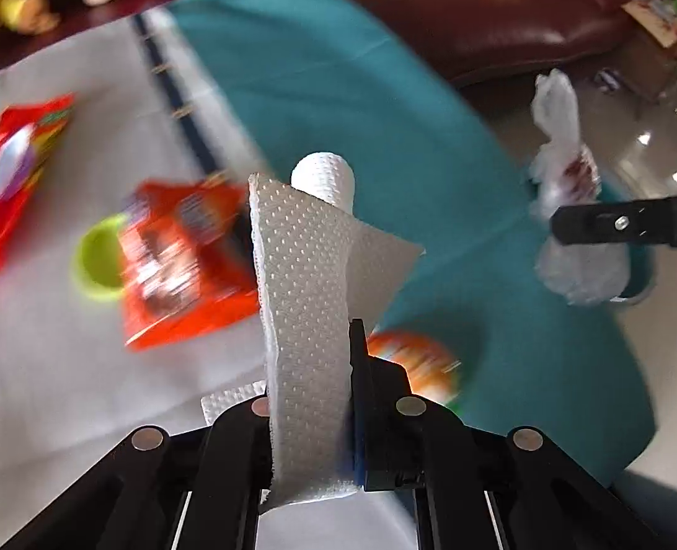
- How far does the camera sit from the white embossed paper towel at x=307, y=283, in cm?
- 9.1 cm
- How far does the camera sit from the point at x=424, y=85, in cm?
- 33.0 cm
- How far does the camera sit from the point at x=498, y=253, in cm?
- 25.8 cm
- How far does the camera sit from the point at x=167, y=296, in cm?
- 18.3 cm
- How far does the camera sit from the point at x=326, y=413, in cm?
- 8.6 cm
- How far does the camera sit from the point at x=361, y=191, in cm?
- 26.8 cm
